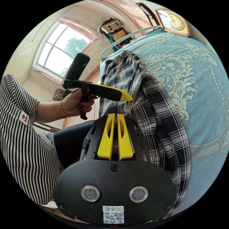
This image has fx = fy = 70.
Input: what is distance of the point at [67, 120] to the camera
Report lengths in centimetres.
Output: 237.8
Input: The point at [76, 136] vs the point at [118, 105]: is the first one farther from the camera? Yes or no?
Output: Yes.
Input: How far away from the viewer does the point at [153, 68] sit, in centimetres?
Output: 17.5
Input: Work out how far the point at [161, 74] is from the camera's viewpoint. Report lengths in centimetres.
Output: 15.1
